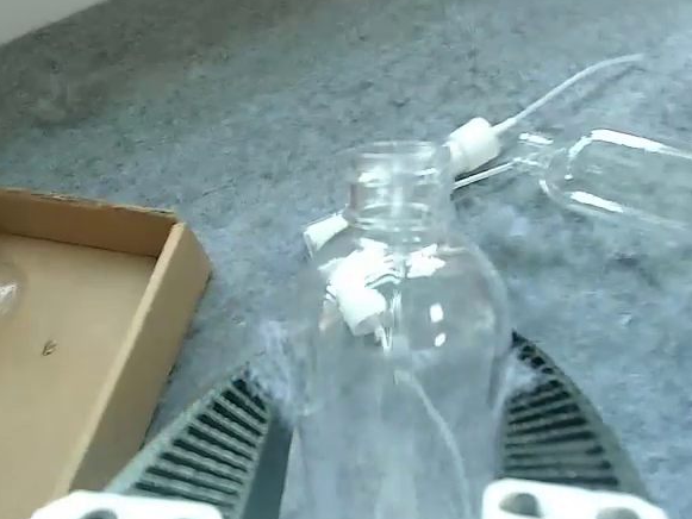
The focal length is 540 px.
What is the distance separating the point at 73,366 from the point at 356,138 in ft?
0.61

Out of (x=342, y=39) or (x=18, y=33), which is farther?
(x=18, y=33)

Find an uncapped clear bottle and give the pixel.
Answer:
[396, 281]

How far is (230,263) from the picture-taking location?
274 mm

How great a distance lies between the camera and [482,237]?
0.862 feet

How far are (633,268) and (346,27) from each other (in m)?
0.22

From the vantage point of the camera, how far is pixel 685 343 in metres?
0.23

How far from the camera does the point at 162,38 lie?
366 mm

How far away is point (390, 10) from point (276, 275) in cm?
19.6

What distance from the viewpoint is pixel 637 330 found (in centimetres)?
23.2

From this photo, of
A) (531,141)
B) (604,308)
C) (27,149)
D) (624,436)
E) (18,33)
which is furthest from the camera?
(18,33)

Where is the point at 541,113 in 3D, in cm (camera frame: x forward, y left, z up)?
(29.3, -10.5, 7.8)

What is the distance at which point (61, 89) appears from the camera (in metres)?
0.35

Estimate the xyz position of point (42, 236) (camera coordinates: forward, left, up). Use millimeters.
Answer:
(290, 165, 13)

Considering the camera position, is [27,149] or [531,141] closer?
[531,141]

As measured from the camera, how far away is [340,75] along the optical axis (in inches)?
12.88

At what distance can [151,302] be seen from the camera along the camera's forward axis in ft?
0.72

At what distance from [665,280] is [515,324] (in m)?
0.07
